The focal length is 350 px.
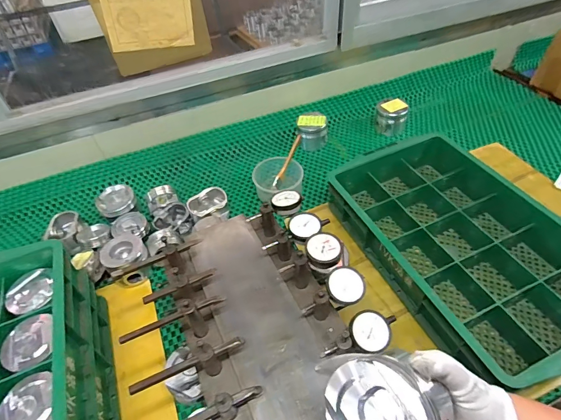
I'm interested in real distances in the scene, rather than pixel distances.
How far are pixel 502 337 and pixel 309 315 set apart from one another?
1.160 ft

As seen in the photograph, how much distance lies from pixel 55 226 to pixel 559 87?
1.530 metres

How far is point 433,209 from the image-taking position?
2.692 feet

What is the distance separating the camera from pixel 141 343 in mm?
657

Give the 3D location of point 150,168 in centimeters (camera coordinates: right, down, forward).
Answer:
(-36.4, -11.7, 95.9)

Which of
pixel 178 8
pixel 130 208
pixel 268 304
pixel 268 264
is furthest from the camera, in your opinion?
pixel 130 208

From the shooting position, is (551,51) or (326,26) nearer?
(326,26)

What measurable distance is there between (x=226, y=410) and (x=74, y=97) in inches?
30.13

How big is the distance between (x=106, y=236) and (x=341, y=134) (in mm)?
705

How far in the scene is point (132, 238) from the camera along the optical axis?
0.735 m

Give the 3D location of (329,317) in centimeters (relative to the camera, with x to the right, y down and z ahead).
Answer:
(7.4, 16.1, 53.1)

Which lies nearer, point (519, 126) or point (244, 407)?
point (244, 407)

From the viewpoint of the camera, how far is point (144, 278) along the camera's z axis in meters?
0.744

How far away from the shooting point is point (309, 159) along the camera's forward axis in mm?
995

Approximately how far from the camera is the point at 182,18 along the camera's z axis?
2.517 ft

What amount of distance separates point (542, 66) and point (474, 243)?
2.800ft

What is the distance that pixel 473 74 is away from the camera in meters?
1.206

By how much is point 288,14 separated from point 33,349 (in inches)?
76.55

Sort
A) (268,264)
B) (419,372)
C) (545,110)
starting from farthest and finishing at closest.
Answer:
1. (545,110)
2. (268,264)
3. (419,372)

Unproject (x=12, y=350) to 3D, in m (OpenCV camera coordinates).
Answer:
(-0.394, 0.206, 0.503)

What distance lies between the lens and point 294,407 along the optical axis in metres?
0.442

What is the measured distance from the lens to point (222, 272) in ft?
1.903

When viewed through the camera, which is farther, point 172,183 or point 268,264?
point 172,183
